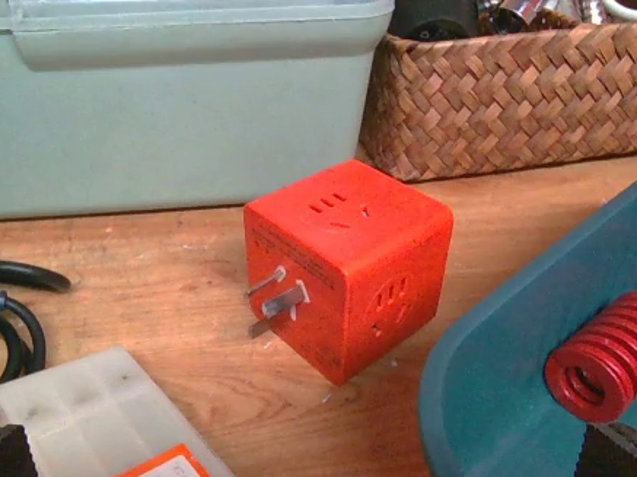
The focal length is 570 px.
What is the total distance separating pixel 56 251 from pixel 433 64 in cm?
22.1

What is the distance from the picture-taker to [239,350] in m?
0.24

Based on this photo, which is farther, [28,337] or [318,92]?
[318,92]

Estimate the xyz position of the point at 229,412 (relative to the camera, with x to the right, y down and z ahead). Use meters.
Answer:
(-0.034, 0.065, 0.212)

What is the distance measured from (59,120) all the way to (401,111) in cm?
18.0

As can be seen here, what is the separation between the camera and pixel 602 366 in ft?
0.64

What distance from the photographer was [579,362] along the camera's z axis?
20.0cm

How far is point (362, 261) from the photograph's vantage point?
195 millimetres

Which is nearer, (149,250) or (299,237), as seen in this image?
(299,237)

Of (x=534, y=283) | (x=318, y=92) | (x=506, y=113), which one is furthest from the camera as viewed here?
(x=506, y=113)

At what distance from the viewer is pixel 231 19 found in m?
0.25

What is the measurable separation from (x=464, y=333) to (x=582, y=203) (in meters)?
0.22

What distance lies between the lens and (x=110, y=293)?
26.4cm

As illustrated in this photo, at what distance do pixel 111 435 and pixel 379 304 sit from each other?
0.337ft

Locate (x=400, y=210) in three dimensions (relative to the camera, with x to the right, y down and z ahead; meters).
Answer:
(0.031, -0.010, 0.217)

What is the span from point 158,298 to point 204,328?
0.03 m

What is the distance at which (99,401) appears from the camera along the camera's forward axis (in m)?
0.19

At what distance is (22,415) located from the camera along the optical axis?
177 mm

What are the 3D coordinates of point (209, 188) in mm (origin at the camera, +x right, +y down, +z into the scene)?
(-60, -27, 311)

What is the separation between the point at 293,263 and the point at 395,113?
0.15 metres

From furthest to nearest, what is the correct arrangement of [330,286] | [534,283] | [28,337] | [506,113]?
1. [506,113]
2. [28,337]
3. [330,286]
4. [534,283]

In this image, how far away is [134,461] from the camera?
0.17 metres
